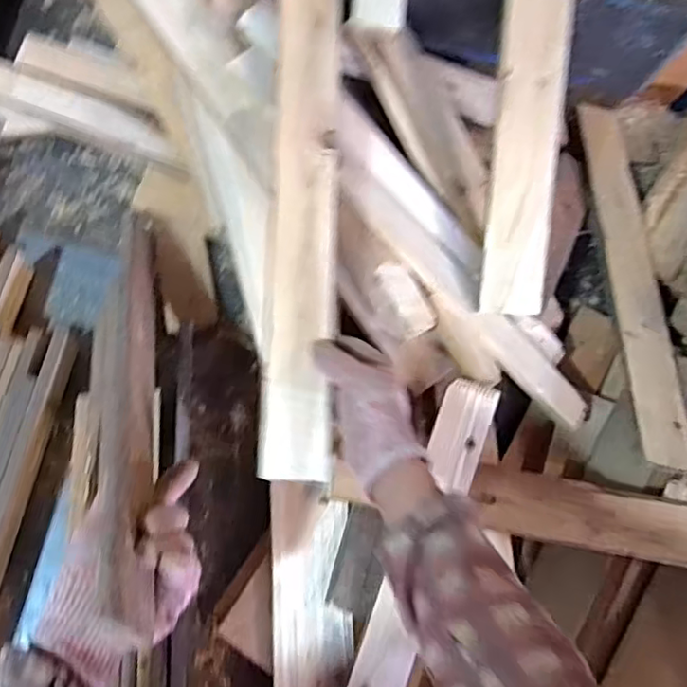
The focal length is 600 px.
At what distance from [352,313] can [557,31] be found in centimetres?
34.1

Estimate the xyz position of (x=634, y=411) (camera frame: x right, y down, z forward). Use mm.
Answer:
(297, 69, 690)

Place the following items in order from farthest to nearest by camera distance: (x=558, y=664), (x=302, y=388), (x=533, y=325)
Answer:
(x=533, y=325)
(x=302, y=388)
(x=558, y=664)

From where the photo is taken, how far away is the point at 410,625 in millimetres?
442

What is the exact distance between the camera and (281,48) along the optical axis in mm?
574

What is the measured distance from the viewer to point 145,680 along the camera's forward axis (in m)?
0.544

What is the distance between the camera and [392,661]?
1.895 feet

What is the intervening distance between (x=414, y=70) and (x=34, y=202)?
19.56 inches

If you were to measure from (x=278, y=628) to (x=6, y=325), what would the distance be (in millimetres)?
434

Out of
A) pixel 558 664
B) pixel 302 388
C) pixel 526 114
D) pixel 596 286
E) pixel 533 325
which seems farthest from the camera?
pixel 596 286

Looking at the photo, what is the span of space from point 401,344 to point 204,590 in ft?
1.086

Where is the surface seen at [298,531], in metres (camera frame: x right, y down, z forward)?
(-0.050, 0.191, 0.624)

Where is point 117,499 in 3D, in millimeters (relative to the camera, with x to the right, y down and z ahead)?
(-169, 116, 431)

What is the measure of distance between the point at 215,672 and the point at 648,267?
0.668 m

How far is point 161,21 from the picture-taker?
24.67 inches

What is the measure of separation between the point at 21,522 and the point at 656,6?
2.767 feet

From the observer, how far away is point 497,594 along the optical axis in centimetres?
41.3

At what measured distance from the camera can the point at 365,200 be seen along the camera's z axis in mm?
639

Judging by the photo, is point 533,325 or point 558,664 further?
point 533,325

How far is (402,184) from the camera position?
0.665 meters

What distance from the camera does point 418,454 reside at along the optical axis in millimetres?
480

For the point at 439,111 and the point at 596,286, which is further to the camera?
the point at 596,286
